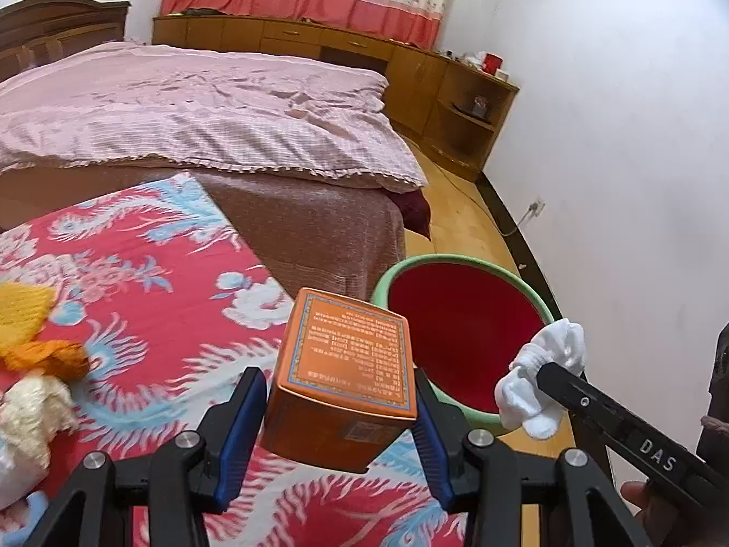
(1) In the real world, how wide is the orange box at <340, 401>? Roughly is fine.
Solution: 4 cm
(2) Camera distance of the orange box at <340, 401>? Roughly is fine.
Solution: 9 cm
